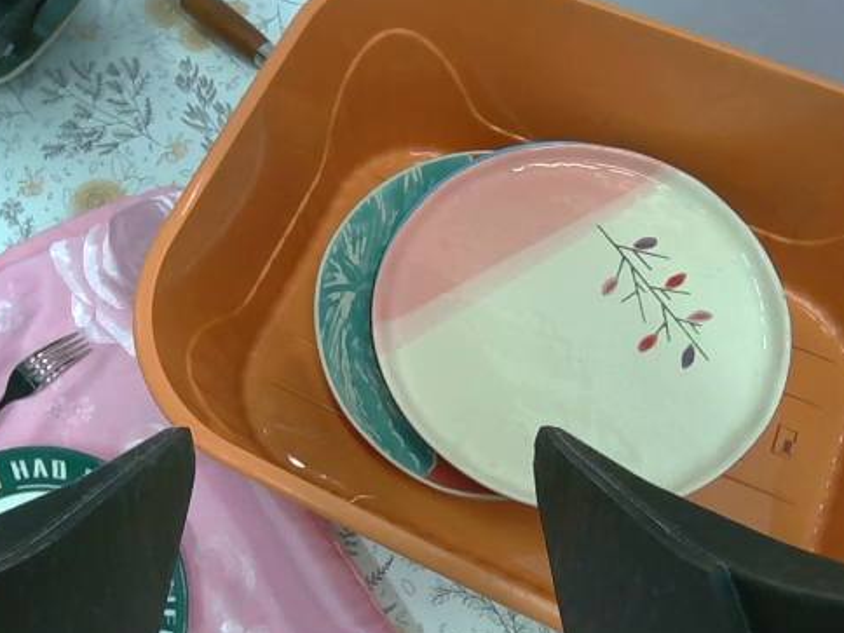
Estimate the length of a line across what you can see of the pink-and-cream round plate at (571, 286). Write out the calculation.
Actual span ≈ 20.9 cm
Edge pixels: (373, 332), (787, 309)
Span in pixels = √((787 - 373)² + (332 - 309)²) = 415 px
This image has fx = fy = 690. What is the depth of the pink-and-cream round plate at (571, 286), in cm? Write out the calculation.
Depth = focal length · actual span / span in pixels = 690 · 20.9 / 415 = 34.7 cm
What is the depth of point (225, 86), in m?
0.52
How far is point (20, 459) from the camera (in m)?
0.42
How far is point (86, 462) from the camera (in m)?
0.41
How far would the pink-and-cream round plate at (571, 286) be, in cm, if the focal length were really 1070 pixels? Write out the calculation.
Depth = focal length · actual span / span in pixels = 1070 · 20.9 / 415 = 53.9 cm
